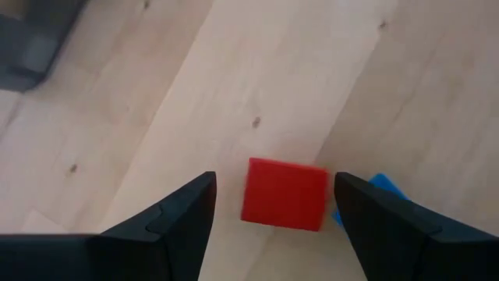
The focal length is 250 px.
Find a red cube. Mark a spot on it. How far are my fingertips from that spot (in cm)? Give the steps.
Where the fingertips would meet: pixel (275, 187), depth ~ 11.0 cm
Red cube: pixel (284, 193), depth ~ 11.3 cm
Forward = object depth - fingertip depth = 11.3 - 11.0 = 0.3 cm
Right of the fingertips ~ 0.5 cm
Down from the fingertips ~ 0.4 cm
Total distance = sqrt(forward**2 + right**2 + down**2) = sqrt(0.3**2 + 0.5**2 + 0.4**2) = 0.7 cm
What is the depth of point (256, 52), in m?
0.14
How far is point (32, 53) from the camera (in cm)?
14.9
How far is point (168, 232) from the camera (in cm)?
6.2
